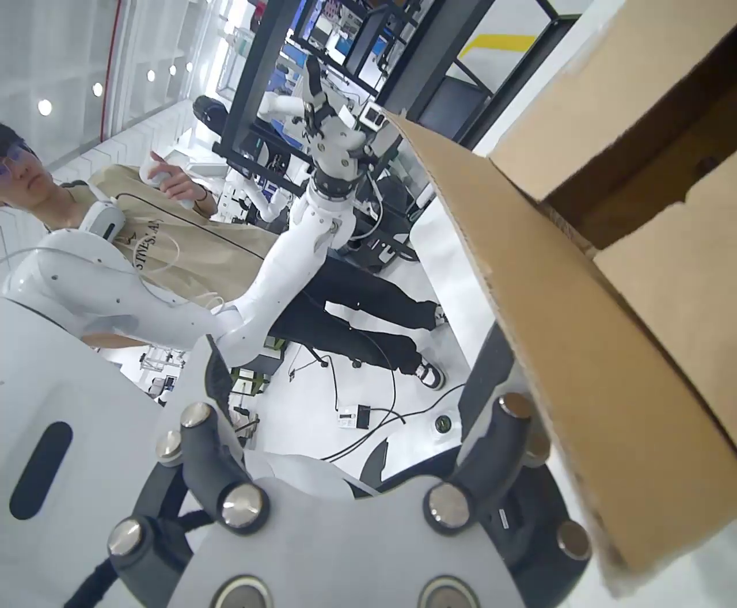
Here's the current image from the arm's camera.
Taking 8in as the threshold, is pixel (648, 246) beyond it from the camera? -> no
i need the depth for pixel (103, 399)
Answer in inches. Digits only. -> 9.5
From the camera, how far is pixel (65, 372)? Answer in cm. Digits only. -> 22.5
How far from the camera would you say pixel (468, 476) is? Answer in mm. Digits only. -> 64
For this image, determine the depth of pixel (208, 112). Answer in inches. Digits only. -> 51.7
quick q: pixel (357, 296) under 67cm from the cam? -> no
